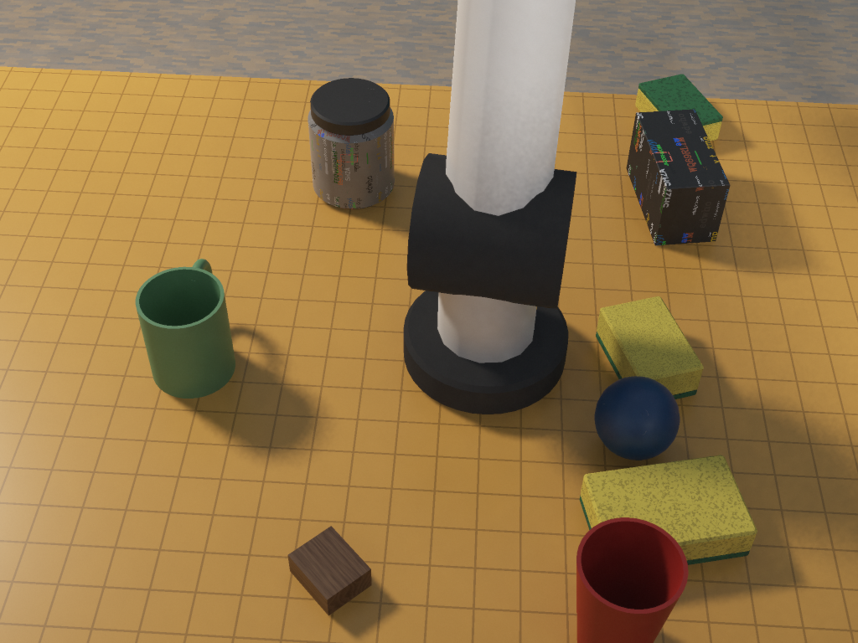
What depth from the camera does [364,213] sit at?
1130 millimetres

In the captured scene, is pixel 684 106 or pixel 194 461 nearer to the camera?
pixel 194 461

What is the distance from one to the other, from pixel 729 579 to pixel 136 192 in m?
0.675

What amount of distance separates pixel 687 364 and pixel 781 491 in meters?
0.125

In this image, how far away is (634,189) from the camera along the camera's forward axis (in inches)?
45.54

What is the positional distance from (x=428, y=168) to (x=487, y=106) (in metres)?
0.083

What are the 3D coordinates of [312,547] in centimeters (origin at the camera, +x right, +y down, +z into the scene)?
(-8.5, 16.5, 83.8)

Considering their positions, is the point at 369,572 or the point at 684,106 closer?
the point at 369,572

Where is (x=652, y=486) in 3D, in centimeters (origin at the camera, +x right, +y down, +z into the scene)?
(16.9, 12.4, 86.8)

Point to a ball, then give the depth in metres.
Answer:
(637, 418), 0.879 metres

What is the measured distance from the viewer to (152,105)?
124.8 cm

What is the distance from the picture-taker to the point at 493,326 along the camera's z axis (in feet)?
3.010

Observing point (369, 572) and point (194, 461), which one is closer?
point (369, 572)

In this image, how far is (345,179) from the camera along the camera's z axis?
1.099 meters

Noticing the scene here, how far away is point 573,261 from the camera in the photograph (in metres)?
1.085

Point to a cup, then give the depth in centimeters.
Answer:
(627,580), 80.3 centimeters

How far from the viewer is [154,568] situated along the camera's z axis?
2.787ft

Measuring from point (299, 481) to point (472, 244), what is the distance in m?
0.235

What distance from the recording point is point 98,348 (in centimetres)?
100.0
